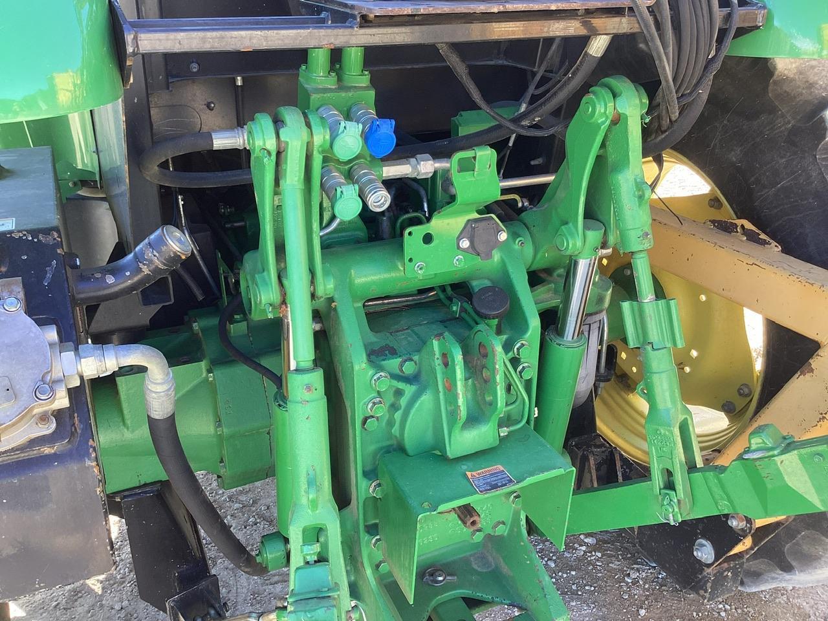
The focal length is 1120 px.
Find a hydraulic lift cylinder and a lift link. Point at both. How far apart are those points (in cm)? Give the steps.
Hydraulic lift cylinder: pixel (566, 343), depth ≈ 191.3 cm
Lift link: pixel (649, 310), depth ≈ 178.1 cm
Gap in the image plane ≈ 12.7 cm
Depth gap = 191.3 - 178.1 = 13.2 cm
Straight-line distance = sqrt(gap in the image plane^2 + depth gap^2) = sqrt(12.7^2 + 13.2^2) = 18.3 cm
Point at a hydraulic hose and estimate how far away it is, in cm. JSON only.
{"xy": [168, 440], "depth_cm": 172.1}
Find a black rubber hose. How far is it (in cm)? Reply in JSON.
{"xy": [520, 118], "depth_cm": 184.9}
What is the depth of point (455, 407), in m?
1.738
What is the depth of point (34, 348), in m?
1.446
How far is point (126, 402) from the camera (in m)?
1.906
